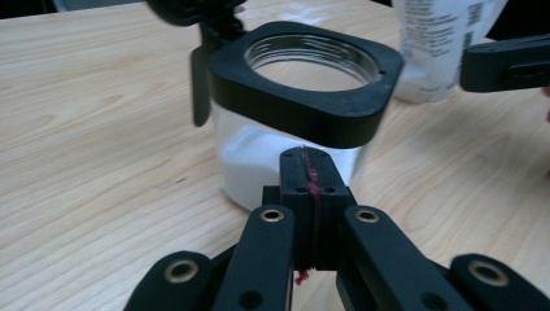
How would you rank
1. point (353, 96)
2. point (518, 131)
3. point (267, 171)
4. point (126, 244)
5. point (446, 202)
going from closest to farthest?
point (353, 96) < point (267, 171) < point (126, 244) < point (446, 202) < point (518, 131)

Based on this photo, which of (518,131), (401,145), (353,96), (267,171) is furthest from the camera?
(518,131)

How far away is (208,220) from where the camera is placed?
0.15m

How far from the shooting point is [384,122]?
0.23 meters

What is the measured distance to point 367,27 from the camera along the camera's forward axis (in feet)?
1.30

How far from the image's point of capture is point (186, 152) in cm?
19.0

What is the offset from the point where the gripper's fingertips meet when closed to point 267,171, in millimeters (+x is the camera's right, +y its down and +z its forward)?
(-13, -1, 3)

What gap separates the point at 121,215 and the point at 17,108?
0.14 metres

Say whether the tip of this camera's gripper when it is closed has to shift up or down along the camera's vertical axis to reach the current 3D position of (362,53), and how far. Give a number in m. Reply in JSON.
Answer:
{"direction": "up", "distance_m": 0.052}

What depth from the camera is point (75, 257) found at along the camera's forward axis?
0.13 m

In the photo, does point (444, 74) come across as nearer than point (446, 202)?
No

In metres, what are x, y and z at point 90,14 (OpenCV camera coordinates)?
(-0.239, -0.182, 0.360)

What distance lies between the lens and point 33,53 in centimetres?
27.6

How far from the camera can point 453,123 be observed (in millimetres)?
237

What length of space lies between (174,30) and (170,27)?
0.036 ft

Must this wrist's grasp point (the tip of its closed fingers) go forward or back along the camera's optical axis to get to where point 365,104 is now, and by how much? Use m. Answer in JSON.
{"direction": "back", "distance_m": 0.027}

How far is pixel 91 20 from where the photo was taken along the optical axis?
1.145ft

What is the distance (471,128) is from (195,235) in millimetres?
232

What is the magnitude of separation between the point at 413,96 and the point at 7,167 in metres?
0.30

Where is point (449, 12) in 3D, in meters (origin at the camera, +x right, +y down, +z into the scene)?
(0.123, -0.102, 0.197)

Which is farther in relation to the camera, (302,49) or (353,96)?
(302,49)

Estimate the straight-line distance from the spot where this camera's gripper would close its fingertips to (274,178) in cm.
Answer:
1.1

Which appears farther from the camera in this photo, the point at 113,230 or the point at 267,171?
the point at 113,230

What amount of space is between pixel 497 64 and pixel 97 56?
32.9 cm

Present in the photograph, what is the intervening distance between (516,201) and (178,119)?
0.24m

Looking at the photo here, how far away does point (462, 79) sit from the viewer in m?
0.16

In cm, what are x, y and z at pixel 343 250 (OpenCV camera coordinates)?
(1.9, 2.6, 7.7)
